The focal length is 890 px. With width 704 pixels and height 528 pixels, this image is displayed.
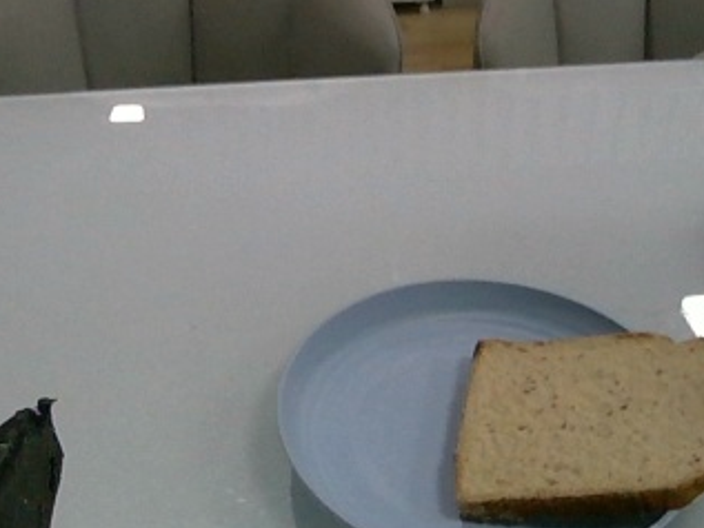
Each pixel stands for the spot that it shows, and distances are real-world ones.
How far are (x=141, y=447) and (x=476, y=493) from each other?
0.168 meters

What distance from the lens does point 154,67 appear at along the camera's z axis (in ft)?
3.316

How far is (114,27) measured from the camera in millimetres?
988

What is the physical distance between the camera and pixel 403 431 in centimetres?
44.7

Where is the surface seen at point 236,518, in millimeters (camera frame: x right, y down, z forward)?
(-53, 115, 407)

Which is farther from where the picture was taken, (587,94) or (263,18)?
(263,18)

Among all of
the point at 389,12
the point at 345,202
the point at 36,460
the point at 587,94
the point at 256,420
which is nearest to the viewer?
the point at 36,460

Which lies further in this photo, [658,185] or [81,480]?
[658,185]

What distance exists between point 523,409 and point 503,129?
1.217 feet

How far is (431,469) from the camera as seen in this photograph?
42.8 centimetres

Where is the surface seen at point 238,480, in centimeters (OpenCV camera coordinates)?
(-5.4, 10.2, 42.5)

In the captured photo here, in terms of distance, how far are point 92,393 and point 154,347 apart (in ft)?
0.155

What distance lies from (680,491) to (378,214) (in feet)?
1.030

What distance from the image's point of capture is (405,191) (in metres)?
0.660

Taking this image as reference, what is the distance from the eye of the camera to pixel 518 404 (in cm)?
42.9

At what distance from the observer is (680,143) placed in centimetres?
71.8

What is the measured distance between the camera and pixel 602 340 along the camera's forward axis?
0.451 m

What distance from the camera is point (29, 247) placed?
60.3 cm

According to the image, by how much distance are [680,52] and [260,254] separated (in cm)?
66.8

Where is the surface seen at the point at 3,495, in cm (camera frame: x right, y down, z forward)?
(-3.3, 2.2, 8.4)

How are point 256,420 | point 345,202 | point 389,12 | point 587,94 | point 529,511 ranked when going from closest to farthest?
point 529,511 → point 256,420 → point 345,202 → point 587,94 → point 389,12

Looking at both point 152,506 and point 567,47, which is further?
point 567,47

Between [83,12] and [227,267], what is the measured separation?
21.22 inches
